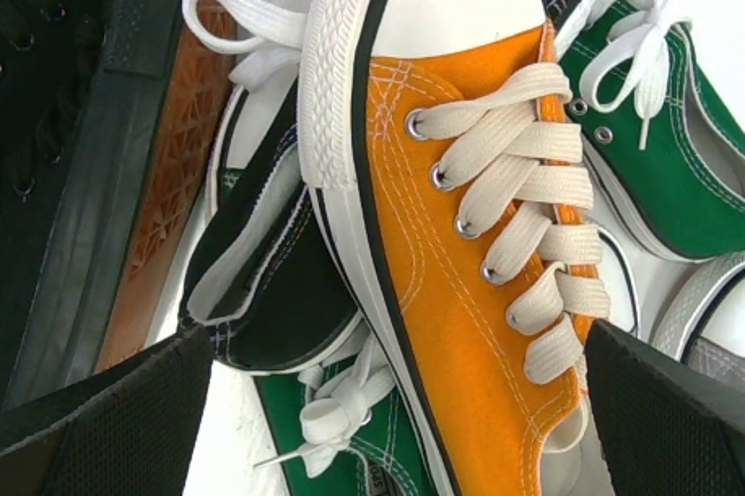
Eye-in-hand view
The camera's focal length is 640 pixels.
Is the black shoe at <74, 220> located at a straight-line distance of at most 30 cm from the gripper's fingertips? Yes.
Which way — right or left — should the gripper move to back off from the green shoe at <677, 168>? left
